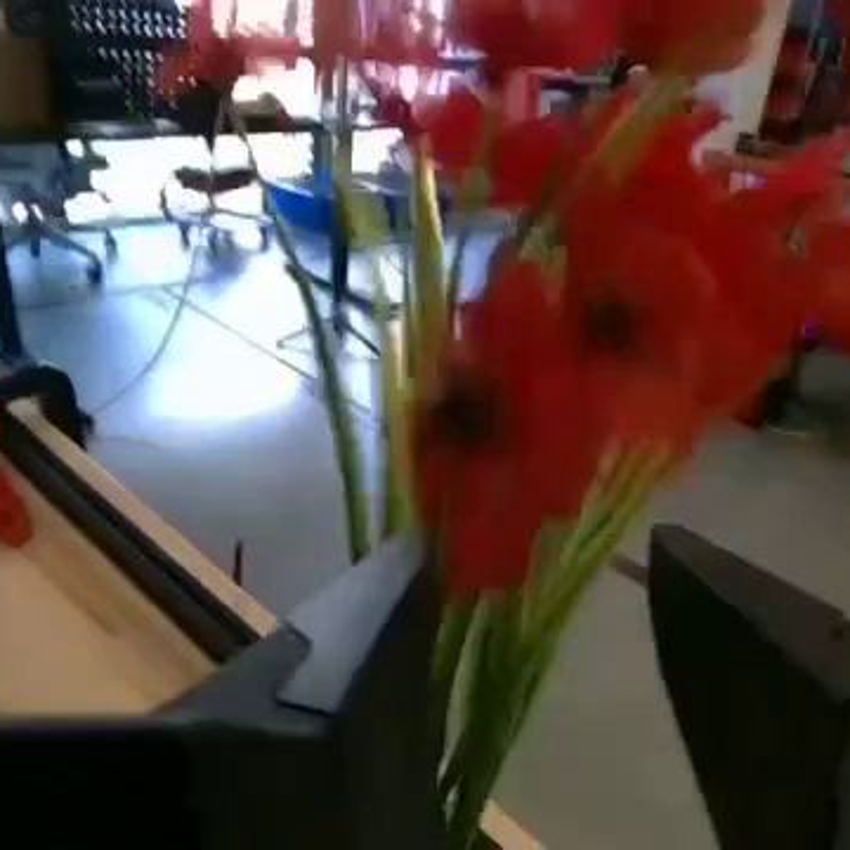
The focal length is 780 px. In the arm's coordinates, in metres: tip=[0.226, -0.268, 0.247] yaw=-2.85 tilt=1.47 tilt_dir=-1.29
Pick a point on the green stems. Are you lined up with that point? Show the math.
Green stems: at (501, 626)
Going straight down, the gripper lands at: (555, 558)
Error right in the picture ≈ -0.006 m
Error up in the picture ≈ -0.001 m
Picture right, in the arm's axes = (cos(yaw), sin(yaw)) = (cos(-2.85), sin(-2.85)) = (-0.958, -0.287)
Picture up, in the arm's axes = (-sin(yaw), cos(yaw)) = (0.287, -0.958)
Move = error right × picture right + error up × picture up = -0.006 × (-0.958, -0.287) + (-0.001) × (0.287, -0.958) = (0.005, 0.003) m
Target = tip + move = (0.226, -0.268) + (0.005, 0.003) = (0.231, -0.265) m
Distance to move = √(0.005² + 0.003²) = 0.006 m
Lined up (within 0.02 m)? 0.006 < 0.02, so yes
